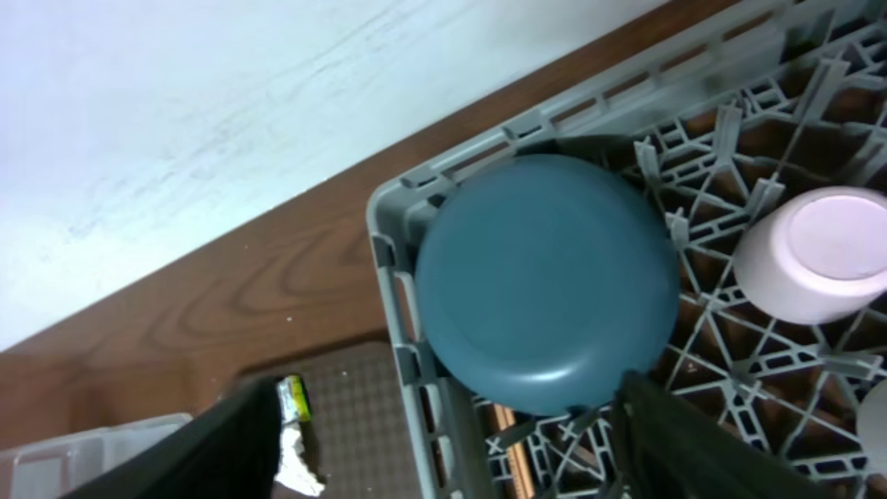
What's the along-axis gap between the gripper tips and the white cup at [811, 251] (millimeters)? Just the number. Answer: 136
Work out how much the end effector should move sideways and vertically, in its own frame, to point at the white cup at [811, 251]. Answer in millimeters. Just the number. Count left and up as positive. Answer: (-189, -25)
